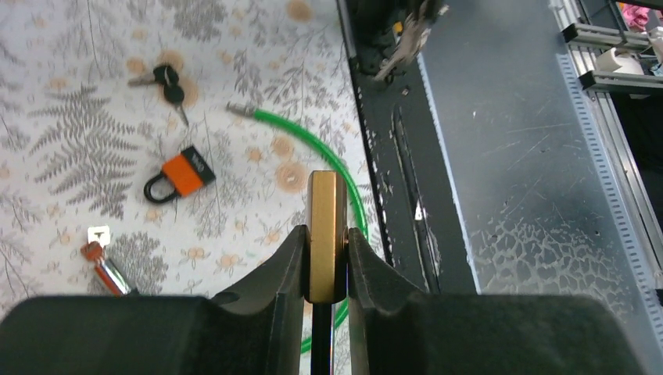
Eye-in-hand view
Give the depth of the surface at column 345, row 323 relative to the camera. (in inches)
Maybe 16 in.

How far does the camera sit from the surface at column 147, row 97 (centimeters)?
Somewhere near 39 cm.

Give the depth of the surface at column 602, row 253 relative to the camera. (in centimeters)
57 cm.

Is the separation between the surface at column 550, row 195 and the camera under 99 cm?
Yes.

